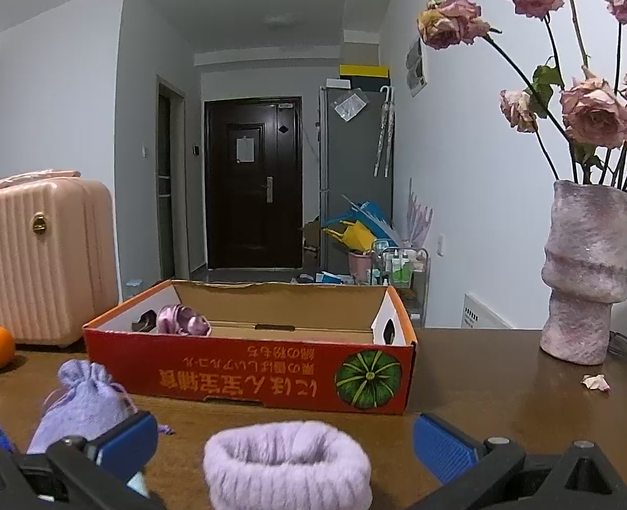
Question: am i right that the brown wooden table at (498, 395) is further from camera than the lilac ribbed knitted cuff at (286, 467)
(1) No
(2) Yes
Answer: 2

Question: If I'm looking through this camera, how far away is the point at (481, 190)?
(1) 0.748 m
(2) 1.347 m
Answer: 2

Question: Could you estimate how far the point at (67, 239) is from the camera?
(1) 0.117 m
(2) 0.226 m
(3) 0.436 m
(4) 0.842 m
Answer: 3

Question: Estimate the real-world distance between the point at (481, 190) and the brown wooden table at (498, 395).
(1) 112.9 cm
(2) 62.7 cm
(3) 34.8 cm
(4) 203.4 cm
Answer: 1

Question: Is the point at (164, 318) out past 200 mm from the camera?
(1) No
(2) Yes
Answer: 2

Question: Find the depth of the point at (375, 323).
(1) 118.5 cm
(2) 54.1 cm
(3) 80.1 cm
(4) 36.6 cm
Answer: 2

